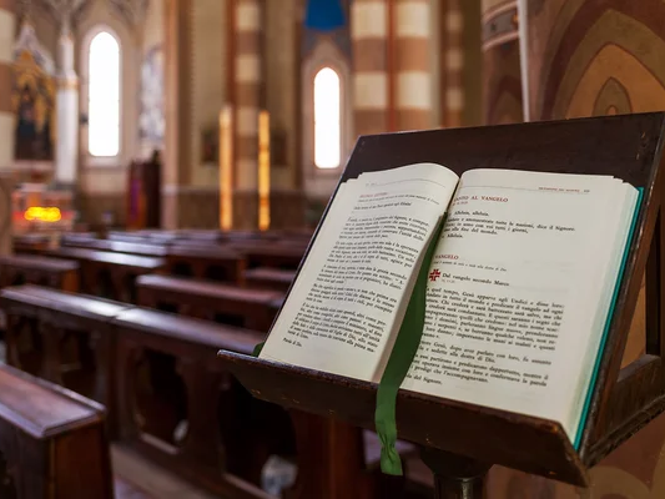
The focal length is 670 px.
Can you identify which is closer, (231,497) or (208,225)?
(231,497)

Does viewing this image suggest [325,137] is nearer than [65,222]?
No

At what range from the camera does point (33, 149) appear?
672 inches

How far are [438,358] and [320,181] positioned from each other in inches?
627

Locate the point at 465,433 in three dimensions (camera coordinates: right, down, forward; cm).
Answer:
(15, 21, 78)

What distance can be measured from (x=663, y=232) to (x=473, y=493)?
46 centimetres

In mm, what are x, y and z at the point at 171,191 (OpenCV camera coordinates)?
(-3083, -1111, 12828)

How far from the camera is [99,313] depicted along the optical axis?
2376 millimetres

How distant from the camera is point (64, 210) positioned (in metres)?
13.5

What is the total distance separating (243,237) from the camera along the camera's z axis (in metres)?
7.56

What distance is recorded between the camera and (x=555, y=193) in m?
0.88

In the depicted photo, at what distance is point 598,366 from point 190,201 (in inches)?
492

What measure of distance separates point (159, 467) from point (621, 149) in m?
1.77

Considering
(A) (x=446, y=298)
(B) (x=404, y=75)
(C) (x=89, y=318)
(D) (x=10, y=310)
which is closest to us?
(A) (x=446, y=298)

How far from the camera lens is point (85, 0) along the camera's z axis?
17.6m

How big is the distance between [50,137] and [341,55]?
7728 mm

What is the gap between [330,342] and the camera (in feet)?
3.06

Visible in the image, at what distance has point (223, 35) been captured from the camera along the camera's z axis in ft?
41.8

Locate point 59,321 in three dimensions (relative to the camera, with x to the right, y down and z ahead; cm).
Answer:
(-106, 28, 260)

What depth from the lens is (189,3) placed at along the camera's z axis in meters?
12.7

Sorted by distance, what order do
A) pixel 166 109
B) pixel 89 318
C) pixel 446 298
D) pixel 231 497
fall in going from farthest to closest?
pixel 166 109 > pixel 89 318 > pixel 231 497 > pixel 446 298

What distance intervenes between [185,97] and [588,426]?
12831 mm

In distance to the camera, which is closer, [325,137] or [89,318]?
[89,318]
